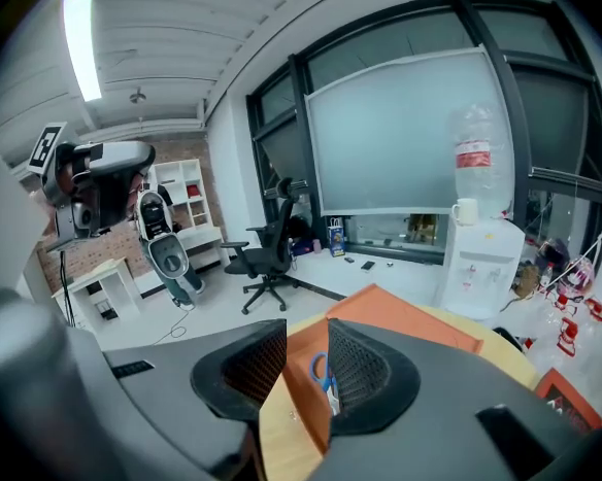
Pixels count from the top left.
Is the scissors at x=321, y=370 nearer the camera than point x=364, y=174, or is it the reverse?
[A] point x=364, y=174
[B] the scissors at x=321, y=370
B

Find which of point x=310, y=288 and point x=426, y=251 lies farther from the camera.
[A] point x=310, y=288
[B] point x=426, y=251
A

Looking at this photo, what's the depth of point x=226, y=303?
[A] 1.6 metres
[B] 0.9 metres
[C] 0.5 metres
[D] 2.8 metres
A

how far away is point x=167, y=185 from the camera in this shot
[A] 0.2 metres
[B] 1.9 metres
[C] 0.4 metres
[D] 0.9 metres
B

